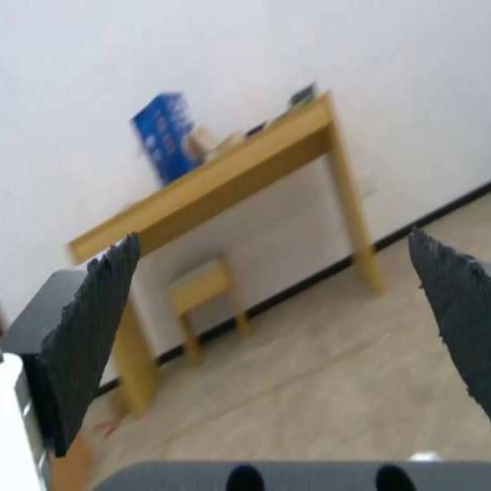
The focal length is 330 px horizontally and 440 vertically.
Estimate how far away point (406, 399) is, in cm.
98.2
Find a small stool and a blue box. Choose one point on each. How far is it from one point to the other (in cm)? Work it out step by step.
Small stool: pixel (206, 281), depth ≈ 185.8 cm
Blue box: pixel (164, 125), depth ≈ 150.4 cm
Difference across the image ≈ 58.0 cm
Depth difference = 185.8 - 150.4 = 35.4 cm
Distance = √(difference across the image² + depth difference²) = √(58.0² + 35.4²) = 67.9 cm
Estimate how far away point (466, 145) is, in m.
1.821
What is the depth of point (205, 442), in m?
1.260
